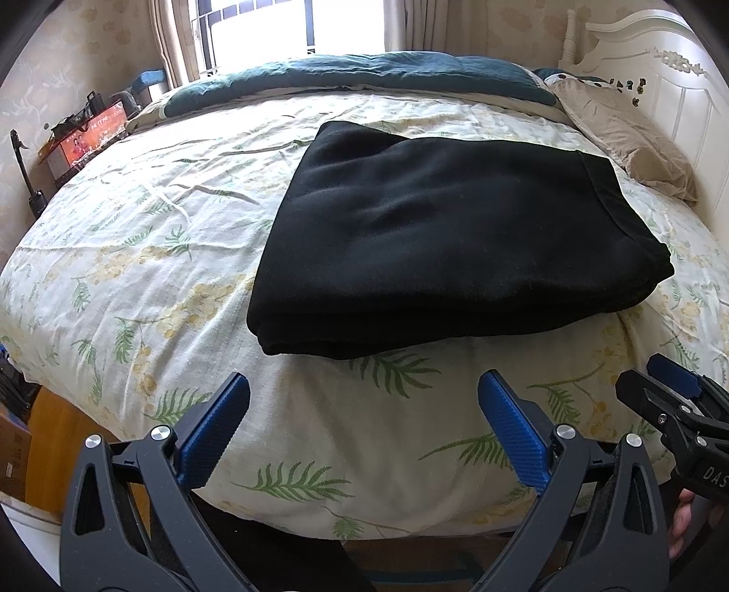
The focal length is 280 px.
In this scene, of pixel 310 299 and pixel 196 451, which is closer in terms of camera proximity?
pixel 196 451

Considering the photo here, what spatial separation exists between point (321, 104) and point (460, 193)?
1.742ft

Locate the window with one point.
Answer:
(291,27)

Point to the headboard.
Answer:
(656, 91)

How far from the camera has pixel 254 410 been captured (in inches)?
5.47

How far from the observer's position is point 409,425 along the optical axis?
13.4 centimetres

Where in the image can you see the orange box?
[91, 136]

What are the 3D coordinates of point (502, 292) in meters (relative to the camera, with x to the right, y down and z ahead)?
(0.060, -0.001, 0.110)

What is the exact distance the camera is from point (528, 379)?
141 millimetres

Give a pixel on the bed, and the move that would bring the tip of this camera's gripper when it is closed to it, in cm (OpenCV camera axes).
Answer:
(136, 254), offset (-22.6, -7.5, 8.0)

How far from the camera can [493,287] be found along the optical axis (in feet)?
0.369

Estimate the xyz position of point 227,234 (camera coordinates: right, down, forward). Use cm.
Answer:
(-11.7, -5.2, 21.8)

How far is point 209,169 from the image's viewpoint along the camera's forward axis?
1.040ft

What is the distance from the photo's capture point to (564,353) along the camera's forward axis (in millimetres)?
146

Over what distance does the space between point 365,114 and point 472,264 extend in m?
0.481

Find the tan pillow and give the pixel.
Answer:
(638,141)

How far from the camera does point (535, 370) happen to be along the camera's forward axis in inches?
5.62

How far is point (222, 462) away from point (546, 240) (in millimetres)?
229

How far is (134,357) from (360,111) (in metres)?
0.557

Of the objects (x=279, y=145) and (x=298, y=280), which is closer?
(x=298, y=280)

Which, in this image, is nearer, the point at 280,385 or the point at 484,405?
the point at 484,405

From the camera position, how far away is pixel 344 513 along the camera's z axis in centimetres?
12.1
